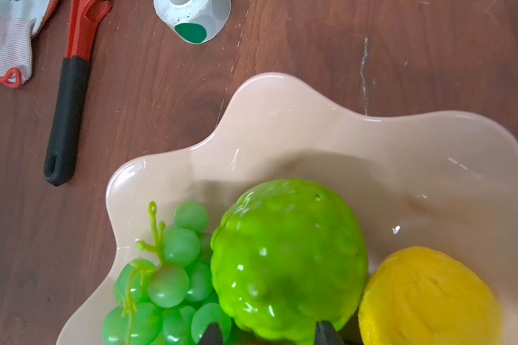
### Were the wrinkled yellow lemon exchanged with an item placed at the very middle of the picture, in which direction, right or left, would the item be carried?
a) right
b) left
a)

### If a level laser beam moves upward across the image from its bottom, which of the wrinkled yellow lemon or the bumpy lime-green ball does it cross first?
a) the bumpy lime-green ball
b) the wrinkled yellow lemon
b)

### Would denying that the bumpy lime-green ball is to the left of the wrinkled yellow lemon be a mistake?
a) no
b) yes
b)

